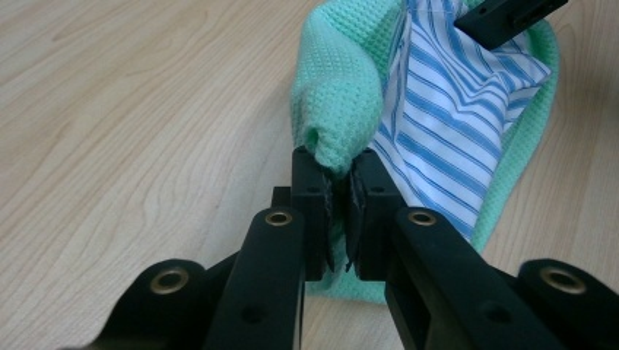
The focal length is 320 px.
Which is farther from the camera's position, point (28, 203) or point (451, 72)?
point (28, 203)

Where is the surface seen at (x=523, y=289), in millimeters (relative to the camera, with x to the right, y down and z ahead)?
(39, 21, 58)

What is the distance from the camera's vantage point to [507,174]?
0.582ft

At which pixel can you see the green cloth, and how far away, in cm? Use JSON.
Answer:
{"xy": [336, 95], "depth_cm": 9.5}

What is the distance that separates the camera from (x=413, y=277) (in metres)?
0.063

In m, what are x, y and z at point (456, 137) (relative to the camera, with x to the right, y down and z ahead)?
(0.054, -0.014, 0.116)

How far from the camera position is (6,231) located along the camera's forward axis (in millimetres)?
154

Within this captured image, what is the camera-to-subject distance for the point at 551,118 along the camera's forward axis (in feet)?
0.682

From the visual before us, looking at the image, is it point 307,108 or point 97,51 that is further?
point 97,51

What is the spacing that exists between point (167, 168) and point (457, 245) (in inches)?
6.14

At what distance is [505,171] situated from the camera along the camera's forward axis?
0.582 feet

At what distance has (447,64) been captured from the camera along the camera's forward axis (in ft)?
0.422

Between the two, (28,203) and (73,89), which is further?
(73,89)

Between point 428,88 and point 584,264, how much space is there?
13.4 centimetres

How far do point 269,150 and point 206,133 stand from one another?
3.9cm

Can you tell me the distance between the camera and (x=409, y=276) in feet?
0.230

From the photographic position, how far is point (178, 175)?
0.568 ft

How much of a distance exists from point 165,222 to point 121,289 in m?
0.035
